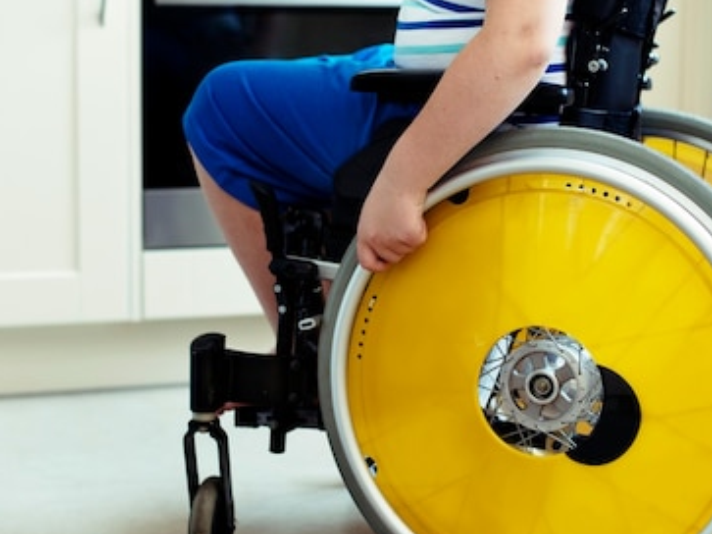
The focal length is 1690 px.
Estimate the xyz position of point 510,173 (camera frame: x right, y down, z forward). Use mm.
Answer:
(150, -90, 1635)

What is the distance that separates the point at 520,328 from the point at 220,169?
0.47m

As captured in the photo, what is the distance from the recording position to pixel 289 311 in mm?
1879

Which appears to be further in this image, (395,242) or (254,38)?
(254,38)

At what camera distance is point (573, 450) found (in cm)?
166

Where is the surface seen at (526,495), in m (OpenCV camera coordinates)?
(0.17, 0.23, 1.68)

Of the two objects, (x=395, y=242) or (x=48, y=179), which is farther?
(x=48, y=179)

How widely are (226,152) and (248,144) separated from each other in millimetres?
35

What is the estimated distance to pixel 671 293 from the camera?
1.60 metres

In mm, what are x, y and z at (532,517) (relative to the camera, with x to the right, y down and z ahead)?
(176, 250, 1685)

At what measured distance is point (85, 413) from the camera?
106 inches

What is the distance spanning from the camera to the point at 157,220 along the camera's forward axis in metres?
2.77

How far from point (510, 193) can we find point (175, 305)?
4.02 feet

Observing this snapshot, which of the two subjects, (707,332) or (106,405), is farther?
(106,405)

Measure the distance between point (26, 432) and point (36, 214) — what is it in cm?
36

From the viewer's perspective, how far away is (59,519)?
7.06 ft

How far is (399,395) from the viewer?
5.69 feet

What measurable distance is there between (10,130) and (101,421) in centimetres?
48

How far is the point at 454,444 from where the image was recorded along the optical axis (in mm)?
1716

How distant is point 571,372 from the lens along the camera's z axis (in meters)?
1.64

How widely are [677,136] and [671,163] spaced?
0.41 metres
